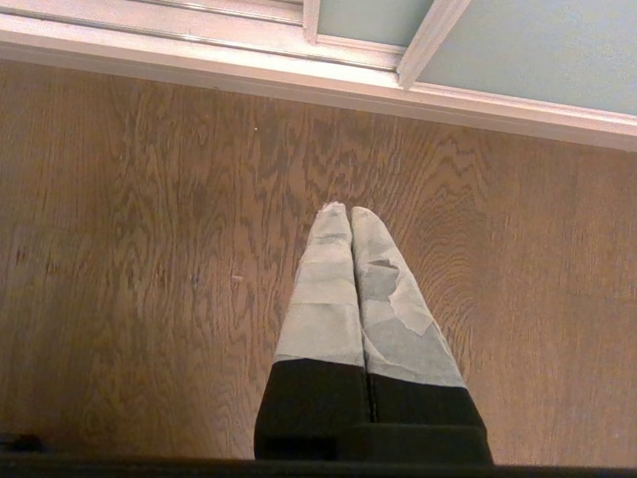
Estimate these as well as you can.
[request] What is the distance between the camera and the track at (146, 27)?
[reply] around 50.5 centimeters
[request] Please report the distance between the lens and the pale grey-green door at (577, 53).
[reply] around 41.2 centimeters
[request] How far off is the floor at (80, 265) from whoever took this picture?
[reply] around 55.3 centimeters
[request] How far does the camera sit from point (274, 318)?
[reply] around 56.9 centimeters
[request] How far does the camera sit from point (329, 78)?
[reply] around 52.2 centimeters
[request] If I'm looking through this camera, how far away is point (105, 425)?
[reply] around 54.7 centimeters
